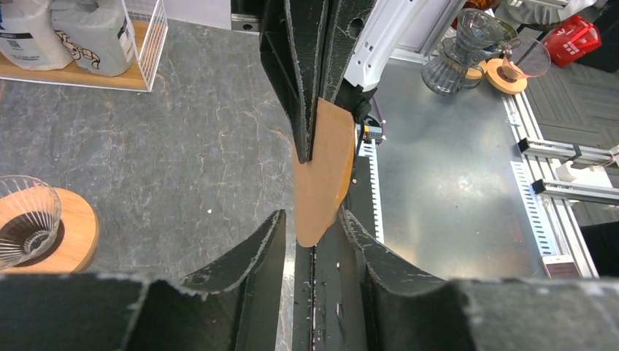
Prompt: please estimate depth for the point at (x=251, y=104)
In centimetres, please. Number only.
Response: 66.0

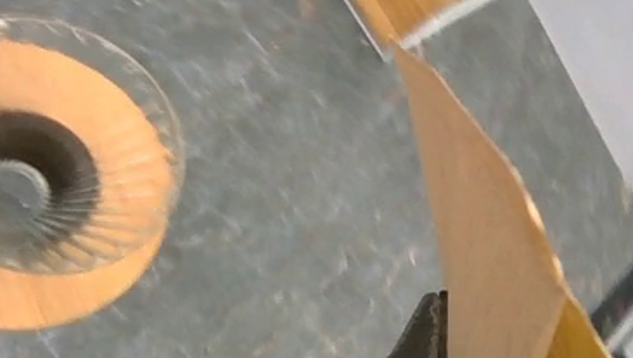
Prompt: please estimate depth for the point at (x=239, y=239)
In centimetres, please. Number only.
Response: 53.2

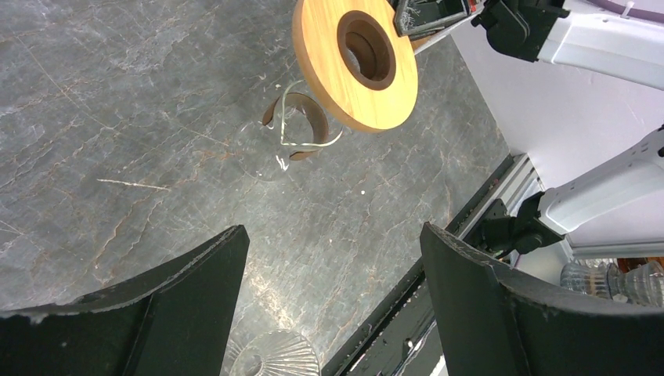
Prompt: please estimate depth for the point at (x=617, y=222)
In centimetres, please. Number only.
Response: 79.7

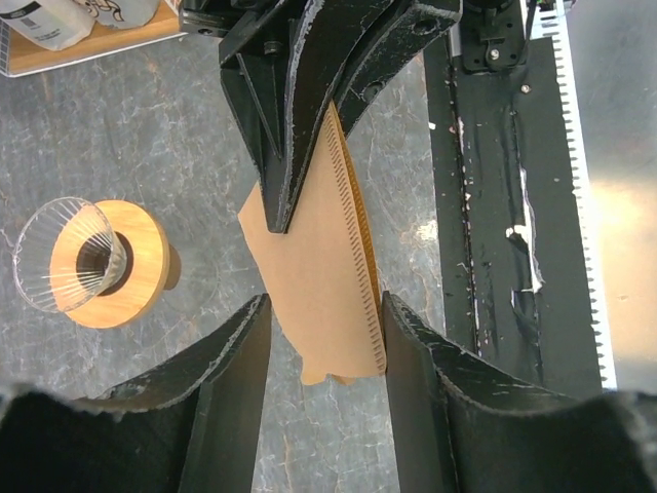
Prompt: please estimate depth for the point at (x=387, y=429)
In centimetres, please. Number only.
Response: 47.0

